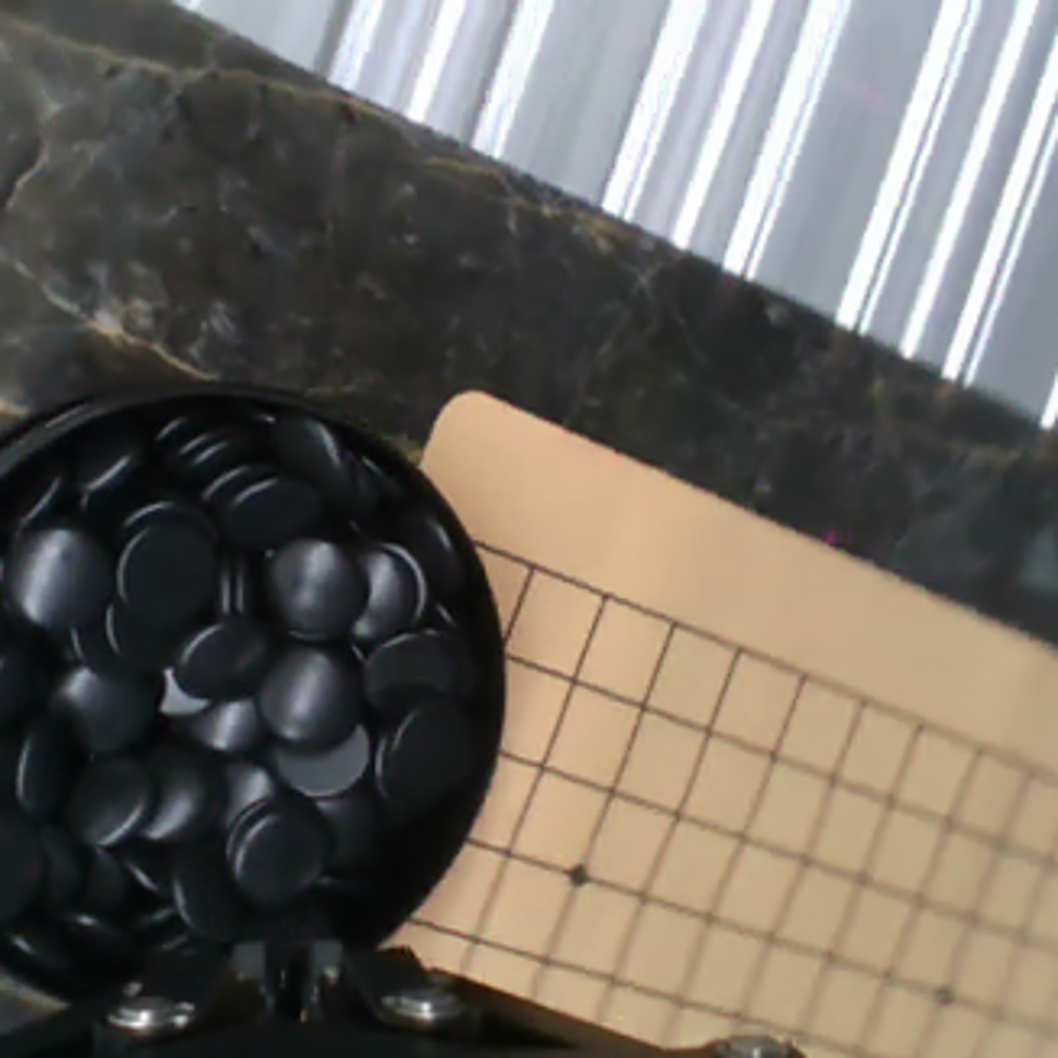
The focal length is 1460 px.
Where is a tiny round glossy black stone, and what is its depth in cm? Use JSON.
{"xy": [56, 567], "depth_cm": 28.2}
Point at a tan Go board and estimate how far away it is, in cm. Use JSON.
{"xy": [862, 836], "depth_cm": 44.7}
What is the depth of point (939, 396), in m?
0.43
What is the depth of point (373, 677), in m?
0.31
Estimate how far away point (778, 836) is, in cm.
43.2
